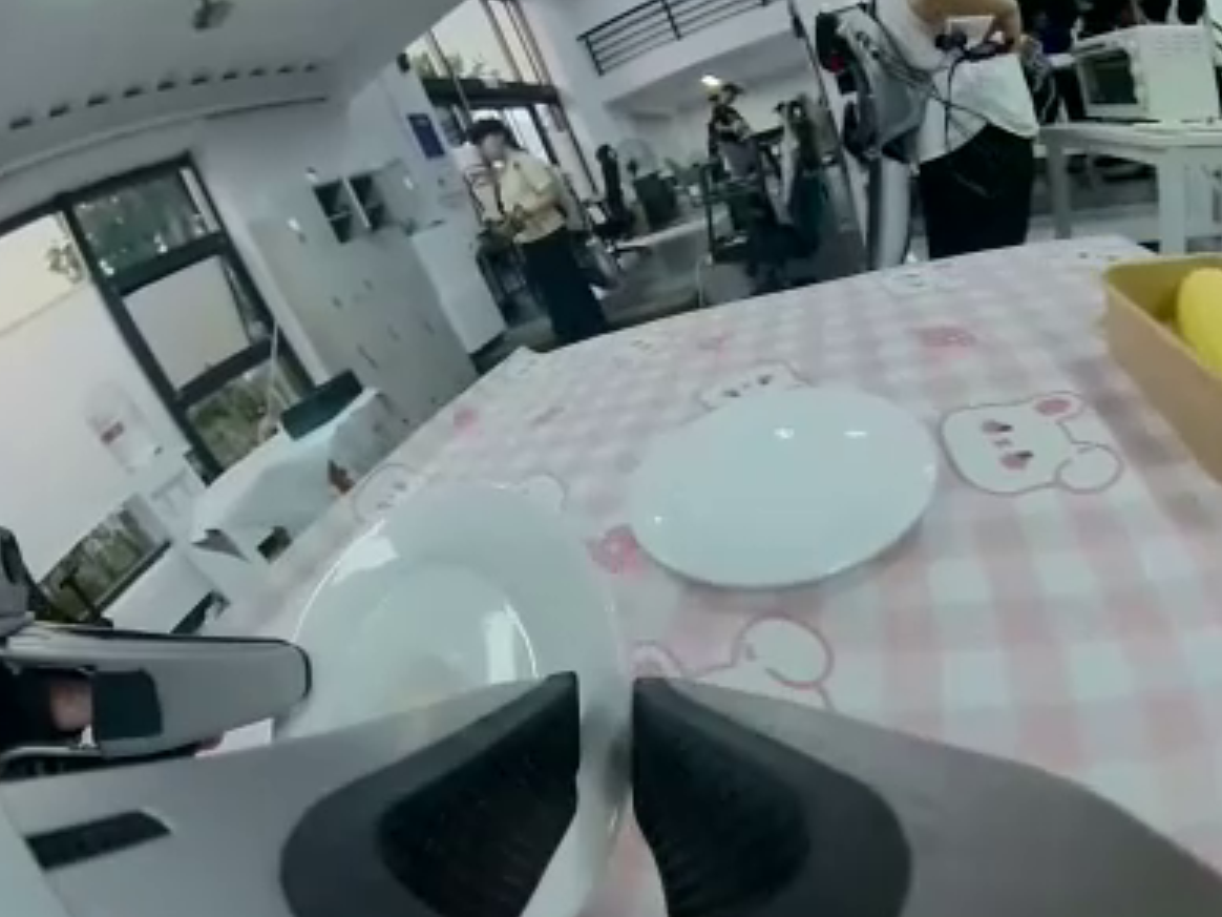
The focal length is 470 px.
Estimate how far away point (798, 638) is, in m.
0.160
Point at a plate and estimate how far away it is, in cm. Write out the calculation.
Position in the image: (785, 486)
Edge pixels: (632, 514), (937, 463)
Apparent size = sqrt((937 - 632)**2 + (514 - 463)**2) = 309 px
Actual size ~ 15.6 cm
Distance = focal length * actual size / apparent size = 470 * 15.6 / 309 = 23.7 cm
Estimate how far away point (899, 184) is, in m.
1.176
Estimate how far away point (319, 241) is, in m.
2.633
